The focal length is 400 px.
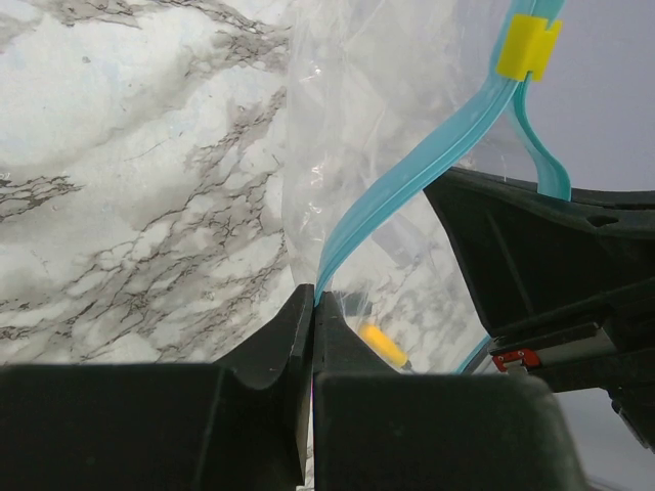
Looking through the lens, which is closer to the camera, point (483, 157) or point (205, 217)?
point (205, 217)

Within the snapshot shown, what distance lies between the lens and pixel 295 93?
37.5 cm

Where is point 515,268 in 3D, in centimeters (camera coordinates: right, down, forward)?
(7.6, 0.7, 16.5)

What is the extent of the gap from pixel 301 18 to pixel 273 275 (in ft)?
0.81

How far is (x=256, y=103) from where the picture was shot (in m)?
0.34

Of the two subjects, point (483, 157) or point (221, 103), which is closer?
point (221, 103)

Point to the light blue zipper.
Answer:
(409, 179)

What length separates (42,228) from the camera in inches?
9.34

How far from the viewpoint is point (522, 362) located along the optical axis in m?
0.16

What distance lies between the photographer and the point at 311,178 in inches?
15.46

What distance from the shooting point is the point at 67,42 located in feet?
0.81

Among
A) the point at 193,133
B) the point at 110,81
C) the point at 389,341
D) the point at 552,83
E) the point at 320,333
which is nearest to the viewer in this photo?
the point at 320,333

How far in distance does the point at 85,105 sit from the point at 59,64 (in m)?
0.03

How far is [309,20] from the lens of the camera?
0.39 m

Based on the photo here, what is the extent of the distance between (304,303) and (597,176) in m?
0.60

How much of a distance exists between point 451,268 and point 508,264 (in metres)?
0.43

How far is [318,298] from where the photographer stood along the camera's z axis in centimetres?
13.1

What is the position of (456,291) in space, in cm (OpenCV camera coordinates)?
(18.9, 6.0, 59.6)
